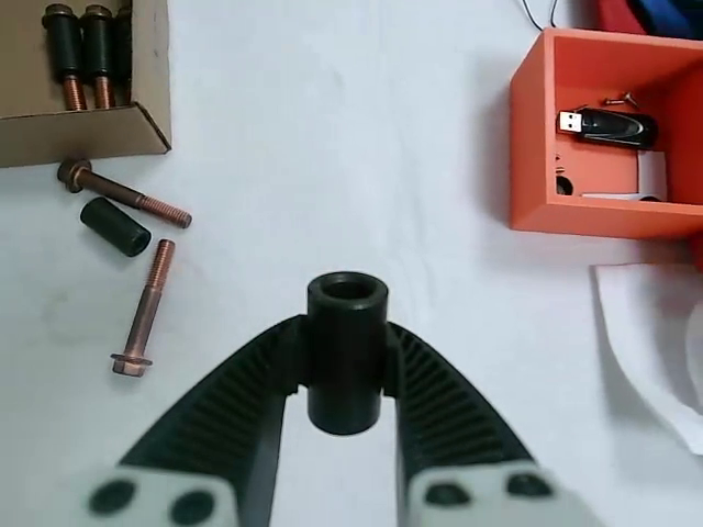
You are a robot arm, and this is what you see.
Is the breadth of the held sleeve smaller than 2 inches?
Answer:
Yes
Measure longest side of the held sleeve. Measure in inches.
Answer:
I make the held sleeve about 1.8 inches.
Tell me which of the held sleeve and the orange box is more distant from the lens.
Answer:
Farther: the orange box
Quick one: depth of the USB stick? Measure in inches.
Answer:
Depth: 11.8 inches.
